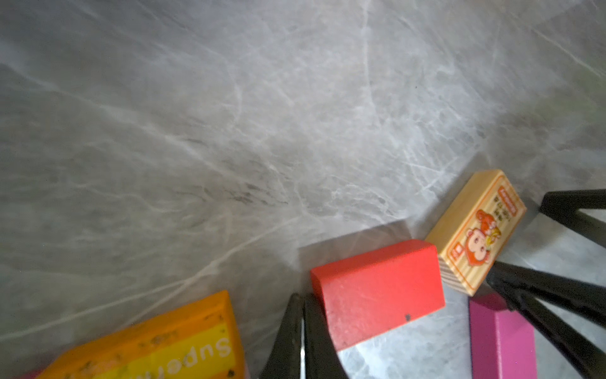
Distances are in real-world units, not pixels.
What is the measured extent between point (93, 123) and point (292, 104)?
0.262 feet

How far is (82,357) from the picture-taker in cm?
7.0

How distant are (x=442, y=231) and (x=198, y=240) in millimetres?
120

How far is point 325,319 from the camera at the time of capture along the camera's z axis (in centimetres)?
8.7

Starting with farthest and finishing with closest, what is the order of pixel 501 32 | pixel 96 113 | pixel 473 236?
pixel 501 32, pixel 473 236, pixel 96 113

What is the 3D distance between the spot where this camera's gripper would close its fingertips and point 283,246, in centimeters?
2.6

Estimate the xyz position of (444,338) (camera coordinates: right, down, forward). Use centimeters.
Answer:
(8.1, 8.0, 11.9)

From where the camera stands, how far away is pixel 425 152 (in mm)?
122

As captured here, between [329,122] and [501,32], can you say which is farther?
[501,32]

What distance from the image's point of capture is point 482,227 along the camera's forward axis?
0.362 ft

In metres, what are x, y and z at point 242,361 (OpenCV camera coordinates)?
(-0.023, 0.064, 0.083)

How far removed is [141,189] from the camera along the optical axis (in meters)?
0.085

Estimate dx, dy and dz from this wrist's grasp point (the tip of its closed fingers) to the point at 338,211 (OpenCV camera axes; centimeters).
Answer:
(1.8, -3.9, 1.1)

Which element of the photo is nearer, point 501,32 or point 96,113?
point 96,113

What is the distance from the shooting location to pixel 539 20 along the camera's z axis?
15.3 cm

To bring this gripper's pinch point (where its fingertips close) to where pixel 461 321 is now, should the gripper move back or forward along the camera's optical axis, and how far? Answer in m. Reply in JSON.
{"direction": "forward", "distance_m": 0.028}

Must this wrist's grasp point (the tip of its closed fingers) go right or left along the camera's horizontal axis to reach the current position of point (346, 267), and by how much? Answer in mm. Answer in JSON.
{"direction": "right", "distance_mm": 20}

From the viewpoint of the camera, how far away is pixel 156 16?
0.293ft

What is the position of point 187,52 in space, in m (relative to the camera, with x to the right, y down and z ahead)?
(-0.049, -0.054, 0.092)

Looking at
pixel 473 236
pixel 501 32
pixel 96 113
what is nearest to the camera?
pixel 96 113

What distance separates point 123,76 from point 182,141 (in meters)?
0.032

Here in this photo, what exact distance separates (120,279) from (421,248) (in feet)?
0.421

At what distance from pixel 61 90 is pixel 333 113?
0.111 metres

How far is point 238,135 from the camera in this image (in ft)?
0.313

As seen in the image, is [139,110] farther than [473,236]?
No

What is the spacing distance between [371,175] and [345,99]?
0.129 feet

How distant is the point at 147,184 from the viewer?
86 mm
